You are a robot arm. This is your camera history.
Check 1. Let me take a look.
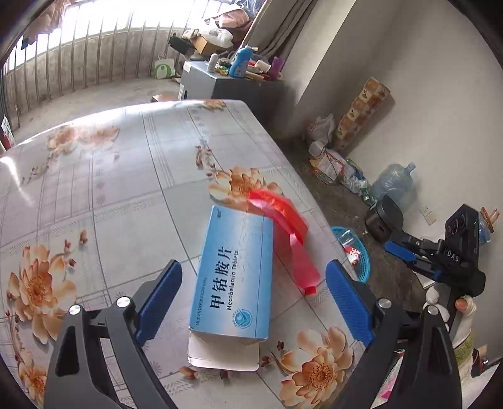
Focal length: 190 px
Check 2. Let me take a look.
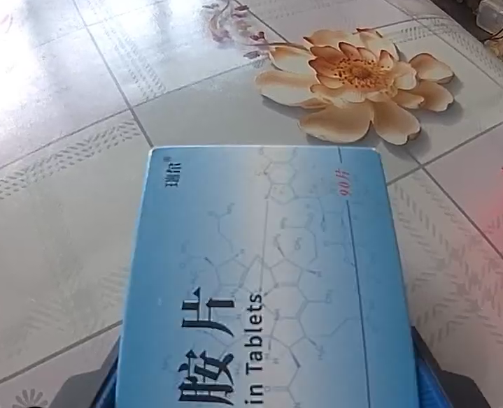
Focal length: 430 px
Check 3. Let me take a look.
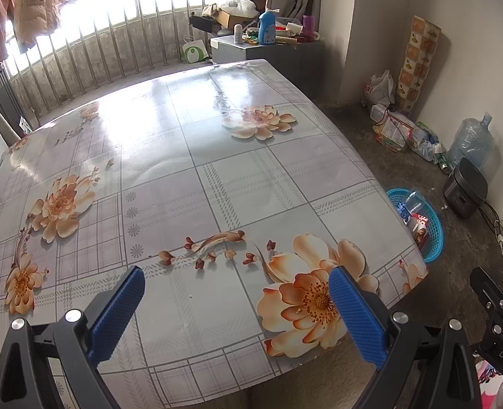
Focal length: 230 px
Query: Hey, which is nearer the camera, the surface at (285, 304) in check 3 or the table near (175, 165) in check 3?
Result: the surface at (285, 304) in check 3
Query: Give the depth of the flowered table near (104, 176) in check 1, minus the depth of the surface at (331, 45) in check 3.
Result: -0.885 metres
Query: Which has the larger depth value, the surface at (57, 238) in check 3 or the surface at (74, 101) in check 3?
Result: the surface at (74, 101) in check 3
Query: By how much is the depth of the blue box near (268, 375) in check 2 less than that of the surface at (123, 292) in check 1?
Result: 0.073 metres
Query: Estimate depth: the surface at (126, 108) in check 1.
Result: 0.292 metres
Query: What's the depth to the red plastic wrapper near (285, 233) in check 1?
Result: 0.228 metres
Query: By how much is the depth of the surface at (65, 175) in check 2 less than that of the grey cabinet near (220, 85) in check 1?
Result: 0.614 metres
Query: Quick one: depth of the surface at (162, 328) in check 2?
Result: 0.079 metres
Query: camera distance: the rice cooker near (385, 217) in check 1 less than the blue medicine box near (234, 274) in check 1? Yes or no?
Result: no
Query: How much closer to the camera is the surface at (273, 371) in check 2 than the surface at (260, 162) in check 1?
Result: 0.251 metres
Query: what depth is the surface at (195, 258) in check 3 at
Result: 0.200 metres
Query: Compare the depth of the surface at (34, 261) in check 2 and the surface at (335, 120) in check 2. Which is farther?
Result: the surface at (335, 120) in check 2
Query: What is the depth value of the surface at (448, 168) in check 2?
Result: 0.179 metres
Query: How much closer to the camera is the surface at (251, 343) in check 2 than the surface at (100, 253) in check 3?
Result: 0.119 metres
